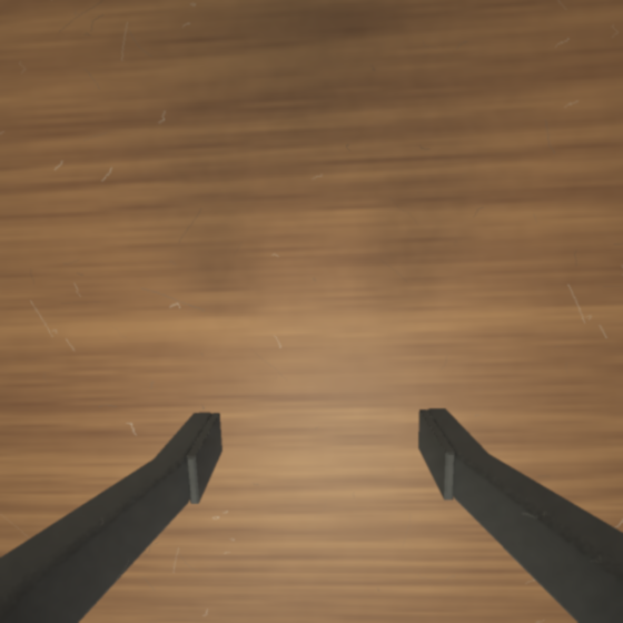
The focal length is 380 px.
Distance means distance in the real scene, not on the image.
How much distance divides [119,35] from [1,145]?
73mm

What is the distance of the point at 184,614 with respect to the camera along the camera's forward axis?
0.683 ft

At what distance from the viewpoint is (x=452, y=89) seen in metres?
0.163

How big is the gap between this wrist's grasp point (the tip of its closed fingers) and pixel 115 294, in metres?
0.124

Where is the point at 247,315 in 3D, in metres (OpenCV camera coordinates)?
(-0.030, 0.002, 0.182)

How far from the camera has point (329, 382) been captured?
18.5 cm

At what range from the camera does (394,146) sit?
0.167 meters

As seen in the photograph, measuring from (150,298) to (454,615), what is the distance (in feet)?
0.739

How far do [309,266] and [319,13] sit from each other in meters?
0.105

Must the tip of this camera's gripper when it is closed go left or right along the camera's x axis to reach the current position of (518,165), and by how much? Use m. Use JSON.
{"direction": "right", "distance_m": 0.087}

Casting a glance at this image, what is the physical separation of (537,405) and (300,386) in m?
0.113

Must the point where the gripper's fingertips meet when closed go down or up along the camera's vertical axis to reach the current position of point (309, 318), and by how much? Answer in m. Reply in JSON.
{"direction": "up", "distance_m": 0.033}

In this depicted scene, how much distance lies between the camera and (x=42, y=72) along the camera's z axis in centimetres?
16.9

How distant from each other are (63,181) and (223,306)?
0.092 metres

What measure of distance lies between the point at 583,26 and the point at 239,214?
162 mm

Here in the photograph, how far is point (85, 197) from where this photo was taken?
0.176 metres

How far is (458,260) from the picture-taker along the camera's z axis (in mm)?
173

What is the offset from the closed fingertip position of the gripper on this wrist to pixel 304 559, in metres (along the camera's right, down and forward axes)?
(-0.006, 0.092, 0.081)

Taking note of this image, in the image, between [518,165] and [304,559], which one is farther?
[304,559]

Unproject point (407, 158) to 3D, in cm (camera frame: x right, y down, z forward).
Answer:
(4.2, -6.7, 16.8)

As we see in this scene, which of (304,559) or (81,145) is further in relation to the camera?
(304,559)

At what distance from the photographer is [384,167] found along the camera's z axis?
6.65 inches

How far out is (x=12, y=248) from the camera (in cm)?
18.2

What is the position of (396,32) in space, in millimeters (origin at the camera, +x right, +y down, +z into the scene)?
(36, -117, 160)
